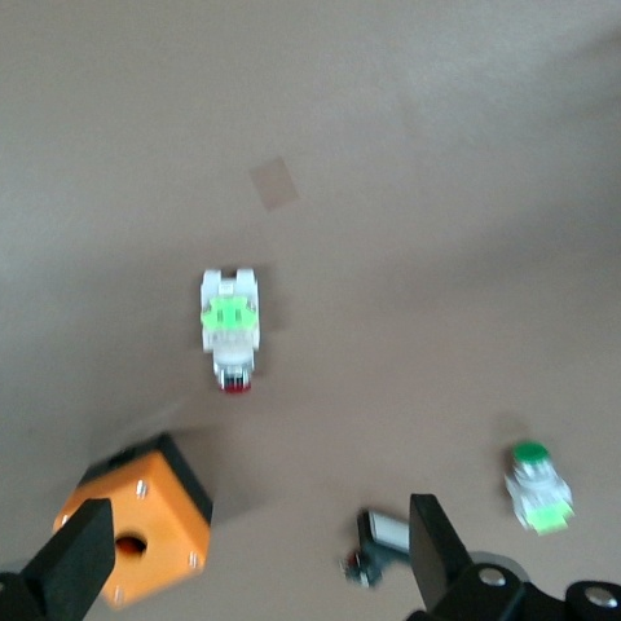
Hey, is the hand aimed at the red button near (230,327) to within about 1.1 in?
no
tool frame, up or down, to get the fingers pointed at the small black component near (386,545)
To aim directly at the small black component near (386,545), the end effector must shift, in its own frame, down.
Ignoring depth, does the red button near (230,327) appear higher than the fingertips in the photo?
Yes.
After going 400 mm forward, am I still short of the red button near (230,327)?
no
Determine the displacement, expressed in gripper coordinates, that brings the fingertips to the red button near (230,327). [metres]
The fingertips will meet the red button near (230,327) after a gripper-frame move of 0.03 m to the left, 0.04 m up and 0.17 m forward.
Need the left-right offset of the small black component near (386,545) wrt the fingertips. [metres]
Just about 0.08 m to the right.
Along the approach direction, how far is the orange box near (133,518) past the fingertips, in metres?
It's 0.15 m.
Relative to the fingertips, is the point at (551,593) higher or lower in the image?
The point at (551,593) is lower in the image.
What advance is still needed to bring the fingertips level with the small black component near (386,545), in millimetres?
203 mm along the approach axis.
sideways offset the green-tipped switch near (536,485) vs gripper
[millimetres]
Roughly 193 mm to the right for the green-tipped switch near (536,485).
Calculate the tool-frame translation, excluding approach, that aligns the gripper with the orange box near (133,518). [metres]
To center the orange box near (133,518) on the tool axis, the gripper moves 0.09 m to the left and 0.08 m down.
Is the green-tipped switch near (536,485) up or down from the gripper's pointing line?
In the gripper's frame, the vertical direction toward the green-tipped switch near (536,485) is down.
